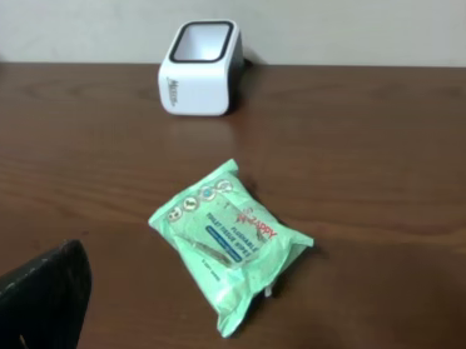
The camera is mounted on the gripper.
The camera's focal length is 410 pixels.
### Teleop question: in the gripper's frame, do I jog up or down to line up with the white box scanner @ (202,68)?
Down.

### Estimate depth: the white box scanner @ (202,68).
Approximately 47.2 cm.

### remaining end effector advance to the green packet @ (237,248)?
Approximately 14.5 cm.

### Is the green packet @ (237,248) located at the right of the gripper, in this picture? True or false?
False.

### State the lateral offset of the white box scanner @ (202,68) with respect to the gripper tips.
10.0 cm left.

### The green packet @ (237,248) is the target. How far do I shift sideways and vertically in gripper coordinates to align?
3.4 cm left, then 12.3 cm down.

